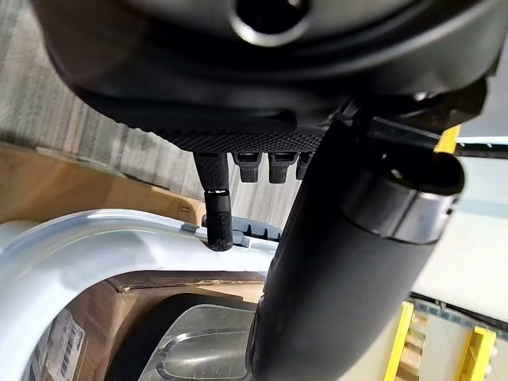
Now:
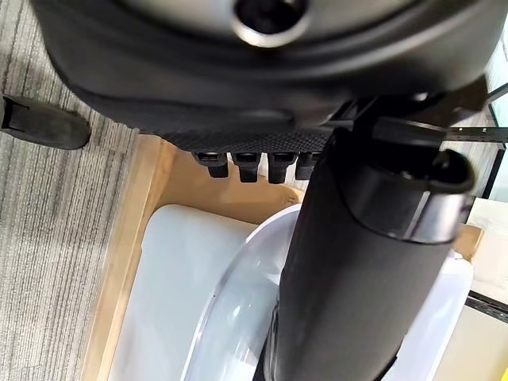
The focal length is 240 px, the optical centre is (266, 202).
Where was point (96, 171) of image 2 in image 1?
out of view
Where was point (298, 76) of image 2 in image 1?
on the gripper
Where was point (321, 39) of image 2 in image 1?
on the gripper
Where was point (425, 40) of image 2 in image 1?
on the gripper
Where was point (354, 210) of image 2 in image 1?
on the gripper
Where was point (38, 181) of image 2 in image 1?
out of view
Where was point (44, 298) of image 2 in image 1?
out of view
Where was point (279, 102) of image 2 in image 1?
on the gripper
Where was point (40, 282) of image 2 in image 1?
out of view
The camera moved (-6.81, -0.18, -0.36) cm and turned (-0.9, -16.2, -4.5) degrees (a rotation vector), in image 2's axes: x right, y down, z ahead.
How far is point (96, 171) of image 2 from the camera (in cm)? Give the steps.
In image 1: out of view, so can't triangulate
Depth ≈ 45.3 cm
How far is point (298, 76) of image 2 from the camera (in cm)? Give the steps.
In image 1: it moves with the camera, so can't triangulate
Depth ≈ 4.8 cm
